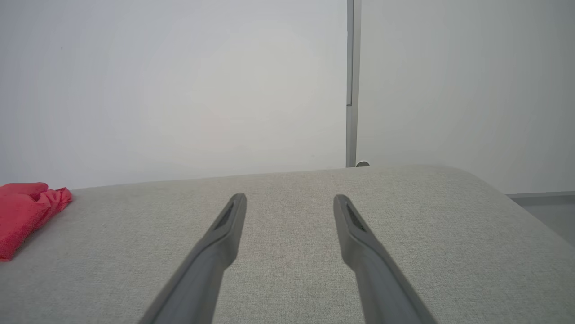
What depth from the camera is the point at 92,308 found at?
22.5cm

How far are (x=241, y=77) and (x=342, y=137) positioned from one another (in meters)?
0.33

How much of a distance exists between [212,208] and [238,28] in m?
0.42

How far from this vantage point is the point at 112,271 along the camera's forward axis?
265 millimetres

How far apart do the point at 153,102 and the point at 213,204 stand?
415 millimetres

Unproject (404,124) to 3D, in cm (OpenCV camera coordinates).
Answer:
(34.4, -10.7, 63.7)

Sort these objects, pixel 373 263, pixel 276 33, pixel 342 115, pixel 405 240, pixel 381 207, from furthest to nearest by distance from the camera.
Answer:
pixel 342 115
pixel 276 33
pixel 381 207
pixel 405 240
pixel 373 263

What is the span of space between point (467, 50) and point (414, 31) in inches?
5.86

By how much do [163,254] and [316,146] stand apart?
1.592ft

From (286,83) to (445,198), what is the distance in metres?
0.43

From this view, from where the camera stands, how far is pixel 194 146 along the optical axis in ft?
2.18

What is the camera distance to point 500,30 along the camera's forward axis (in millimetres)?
498

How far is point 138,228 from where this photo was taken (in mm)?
333

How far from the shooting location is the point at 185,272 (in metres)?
0.07

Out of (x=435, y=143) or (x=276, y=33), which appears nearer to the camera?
(x=276, y=33)

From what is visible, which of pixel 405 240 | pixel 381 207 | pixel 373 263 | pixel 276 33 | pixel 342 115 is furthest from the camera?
pixel 342 115

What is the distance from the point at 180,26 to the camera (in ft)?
1.68

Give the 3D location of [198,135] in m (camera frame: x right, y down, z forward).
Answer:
(-0.257, -0.076, 0.649)

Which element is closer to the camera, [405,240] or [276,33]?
[405,240]

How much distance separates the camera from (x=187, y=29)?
1.692 feet

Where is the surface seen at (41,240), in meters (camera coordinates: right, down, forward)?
(-0.400, 0.128, 0.338)

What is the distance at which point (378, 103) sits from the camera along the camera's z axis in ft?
1.99
